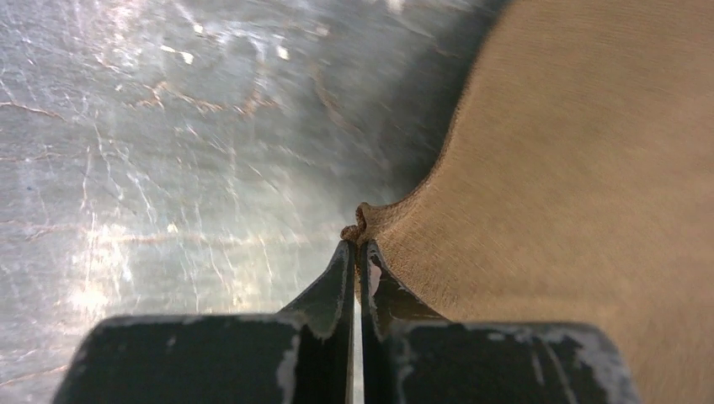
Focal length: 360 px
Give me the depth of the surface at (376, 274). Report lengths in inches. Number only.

4.1

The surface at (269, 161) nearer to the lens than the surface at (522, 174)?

yes

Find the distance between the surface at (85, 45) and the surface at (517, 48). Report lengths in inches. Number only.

6.2

